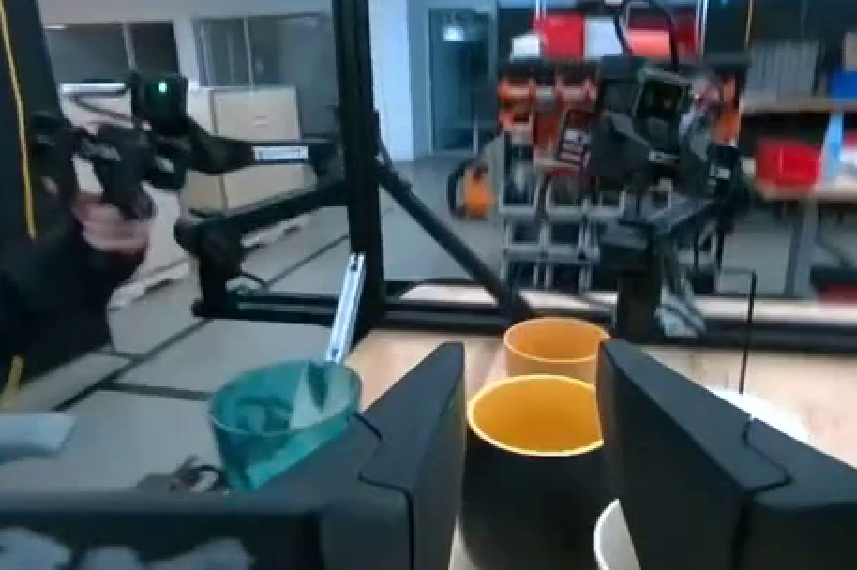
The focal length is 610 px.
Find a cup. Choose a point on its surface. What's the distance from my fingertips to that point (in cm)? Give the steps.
Where the fingertips would meet: pixel (530, 365), depth: about 10.9 cm
Cup: pixel (287, 405), depth: about 38.0 cm
Ahead = object depth - fingertip depth = 38.0 - 10.9 = 27.1 cm
Right of the fingertips: about -12.6 cm
Down from the fingertips: about 7.2 cm
Distance = sqrt(ahead^2 + right^2 + down^2) = sqrt(27.1^2 + (-12.6)^2 + 7.2^2) = 30.7 cm
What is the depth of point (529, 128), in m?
2.459
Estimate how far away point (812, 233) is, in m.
2.549
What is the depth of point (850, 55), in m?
4.146
